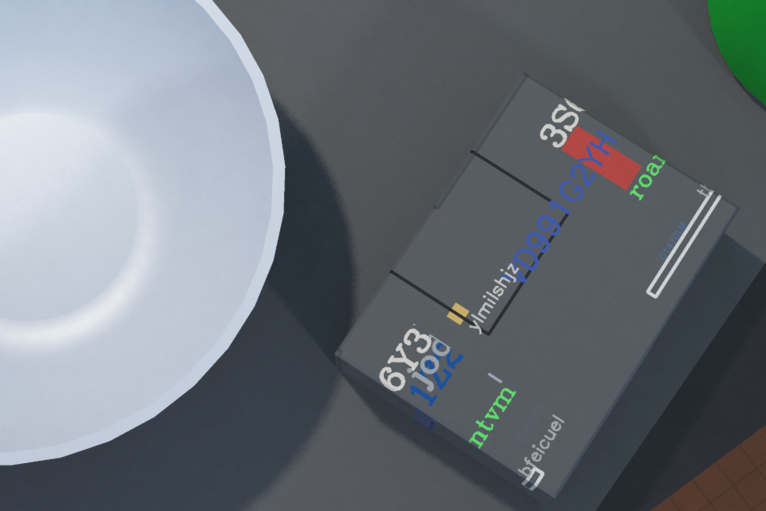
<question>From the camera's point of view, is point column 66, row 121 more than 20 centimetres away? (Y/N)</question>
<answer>Y</answer>
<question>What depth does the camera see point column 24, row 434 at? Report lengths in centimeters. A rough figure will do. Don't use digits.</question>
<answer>forty-three centimetres</answer>
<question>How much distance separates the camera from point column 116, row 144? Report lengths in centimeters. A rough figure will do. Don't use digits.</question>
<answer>forty-seven centimetres</answer>
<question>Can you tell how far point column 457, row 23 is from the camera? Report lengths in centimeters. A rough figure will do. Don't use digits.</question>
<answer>forty-eight centimetres</answer>
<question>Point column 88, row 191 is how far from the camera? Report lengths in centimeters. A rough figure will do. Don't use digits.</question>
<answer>forty-seven centimetres</answer>
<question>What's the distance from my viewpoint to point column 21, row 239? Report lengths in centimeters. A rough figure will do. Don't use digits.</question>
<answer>forty-seven centimetres</answer>
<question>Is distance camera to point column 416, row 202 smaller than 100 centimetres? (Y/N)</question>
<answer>Y</answer>
